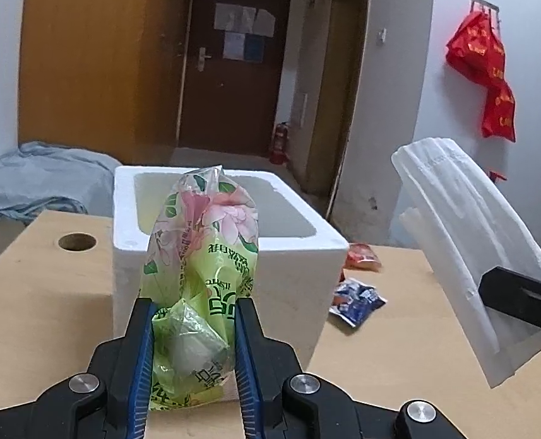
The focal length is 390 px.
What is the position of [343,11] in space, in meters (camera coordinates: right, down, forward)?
(0.648, -1.634, 2.759)

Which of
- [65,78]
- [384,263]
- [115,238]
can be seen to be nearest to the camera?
[115,238]

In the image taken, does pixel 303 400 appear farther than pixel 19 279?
No

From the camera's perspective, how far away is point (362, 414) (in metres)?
0.080

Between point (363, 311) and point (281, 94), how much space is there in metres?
3.897

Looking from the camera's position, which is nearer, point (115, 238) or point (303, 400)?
point (303, 400)

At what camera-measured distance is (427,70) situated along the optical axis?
1586 mm

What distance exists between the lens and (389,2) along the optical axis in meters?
1.888

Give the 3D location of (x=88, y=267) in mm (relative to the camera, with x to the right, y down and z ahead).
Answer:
(-239, 66, 474)

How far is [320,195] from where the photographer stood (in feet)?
10.785

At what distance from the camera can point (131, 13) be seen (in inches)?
55.66

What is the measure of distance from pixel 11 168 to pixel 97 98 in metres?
0.495

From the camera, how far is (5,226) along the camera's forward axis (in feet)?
3.852

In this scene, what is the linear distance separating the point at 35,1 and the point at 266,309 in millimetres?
1776

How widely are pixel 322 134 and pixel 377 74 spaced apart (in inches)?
42.49

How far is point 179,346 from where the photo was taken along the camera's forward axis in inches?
4.02

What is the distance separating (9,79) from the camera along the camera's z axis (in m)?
1.339

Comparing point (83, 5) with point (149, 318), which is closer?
point (149, 318)

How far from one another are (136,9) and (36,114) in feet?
2.212

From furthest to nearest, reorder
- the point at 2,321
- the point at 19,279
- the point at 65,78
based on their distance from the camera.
the point at 65,78 > the point at 19,279 > the point at 2,321

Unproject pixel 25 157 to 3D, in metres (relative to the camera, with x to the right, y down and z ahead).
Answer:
(-1.069, -0.277, 1.454)

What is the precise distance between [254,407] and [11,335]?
0.366 metres

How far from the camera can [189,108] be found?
401.0 cm
